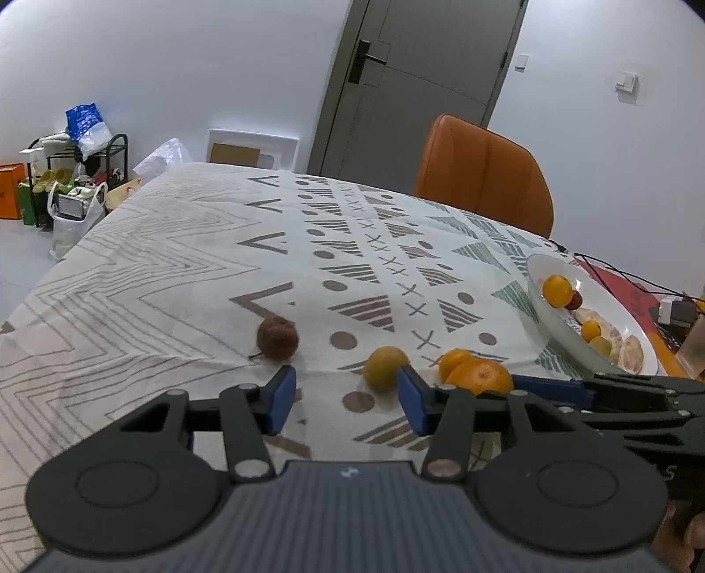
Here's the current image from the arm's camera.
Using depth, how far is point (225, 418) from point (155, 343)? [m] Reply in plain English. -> Somewhere around 0.113 m.
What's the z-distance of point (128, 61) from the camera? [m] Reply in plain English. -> I'd estimate 1.024 m.
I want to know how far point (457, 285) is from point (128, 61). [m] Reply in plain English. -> About 1.806 m.
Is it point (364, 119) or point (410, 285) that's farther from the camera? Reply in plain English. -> I think point (364, 119).
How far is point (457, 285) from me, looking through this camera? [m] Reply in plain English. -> 0.297 m from the camera.
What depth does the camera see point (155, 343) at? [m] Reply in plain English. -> Close to 0.162 m.
